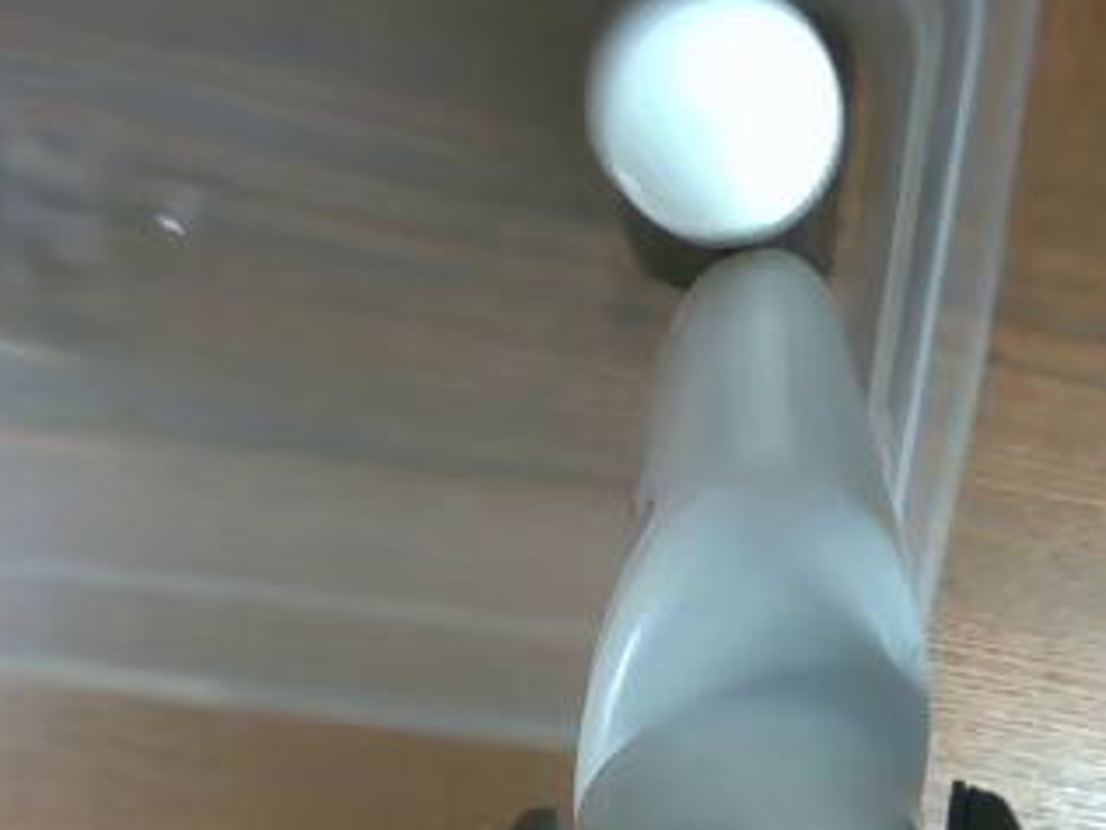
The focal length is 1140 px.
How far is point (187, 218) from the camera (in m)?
0.26
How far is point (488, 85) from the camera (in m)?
0.25
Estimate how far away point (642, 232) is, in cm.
25.6
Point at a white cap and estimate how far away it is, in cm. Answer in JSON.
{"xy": [715, 96], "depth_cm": 13.6}
